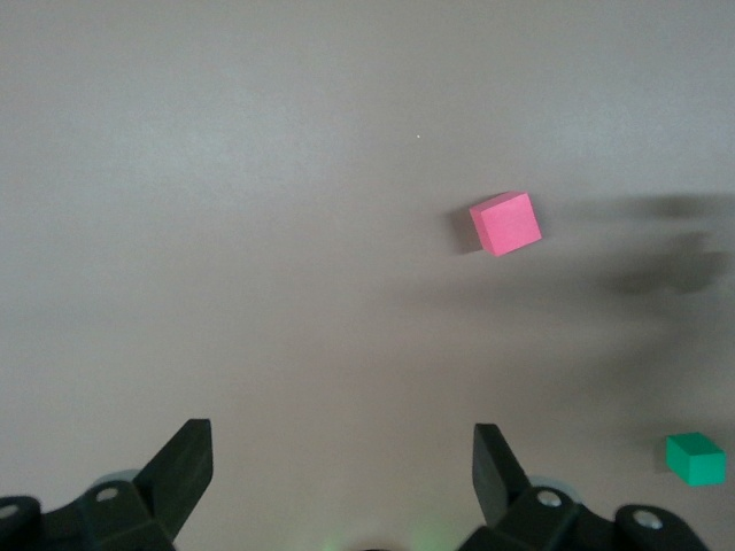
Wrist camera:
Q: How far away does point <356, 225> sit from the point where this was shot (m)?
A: approx. 0.589 meters
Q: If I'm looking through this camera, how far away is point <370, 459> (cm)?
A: approx. 66.7 centimeters
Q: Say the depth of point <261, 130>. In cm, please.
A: approx. 56.2 centimeters
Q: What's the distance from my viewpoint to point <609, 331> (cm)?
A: approx. 62.4 centimeters
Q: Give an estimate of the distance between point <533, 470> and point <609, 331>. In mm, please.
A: approx. 239 millimeters
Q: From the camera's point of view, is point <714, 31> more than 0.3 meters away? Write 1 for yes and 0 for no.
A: 1
